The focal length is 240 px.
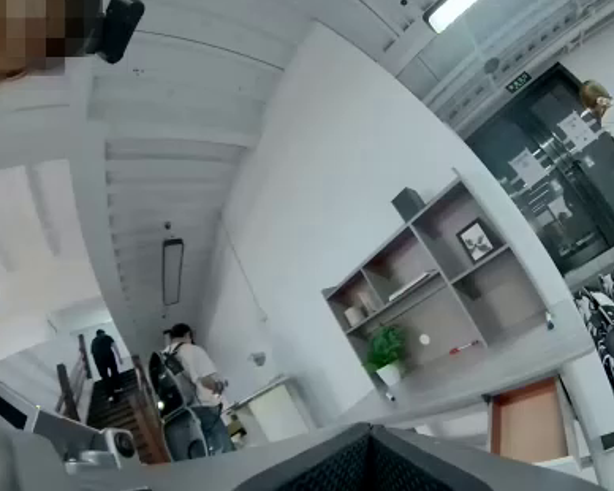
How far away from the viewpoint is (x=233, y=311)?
107.73 inches

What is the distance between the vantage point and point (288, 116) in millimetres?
1691

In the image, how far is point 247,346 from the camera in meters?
2.563

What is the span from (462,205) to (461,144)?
0.244 metres

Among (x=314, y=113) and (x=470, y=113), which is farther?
(x=470, y=113)

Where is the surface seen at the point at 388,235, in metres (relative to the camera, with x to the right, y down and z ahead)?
(0.379, -0.058, 1.095)

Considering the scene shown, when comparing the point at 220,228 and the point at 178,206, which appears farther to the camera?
the point at 220,228

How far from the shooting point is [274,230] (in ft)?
6.205

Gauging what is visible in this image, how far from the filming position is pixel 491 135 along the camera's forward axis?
2.713 m

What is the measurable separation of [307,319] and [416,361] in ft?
2.811

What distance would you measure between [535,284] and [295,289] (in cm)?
146.8

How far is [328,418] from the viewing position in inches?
62.53

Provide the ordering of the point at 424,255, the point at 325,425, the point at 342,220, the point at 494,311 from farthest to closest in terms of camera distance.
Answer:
the point at 325,425 > the point at 342,220 > the point at 424,255 > the point at 494,311

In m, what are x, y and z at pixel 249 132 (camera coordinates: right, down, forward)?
(-0.490, -0.922, 1.993)

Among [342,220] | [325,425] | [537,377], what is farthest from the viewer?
[325,425]

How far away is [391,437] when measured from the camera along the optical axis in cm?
7.3

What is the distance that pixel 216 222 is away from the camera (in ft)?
9.220

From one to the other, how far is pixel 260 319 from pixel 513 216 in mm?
2121

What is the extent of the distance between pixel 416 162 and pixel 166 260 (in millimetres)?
2348

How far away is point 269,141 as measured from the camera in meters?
1.889

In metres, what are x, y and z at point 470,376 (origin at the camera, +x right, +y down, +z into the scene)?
(0.444, 0.354, 0.488)

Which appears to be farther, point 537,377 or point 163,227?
point 163,227

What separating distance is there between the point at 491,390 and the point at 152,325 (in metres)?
4.615
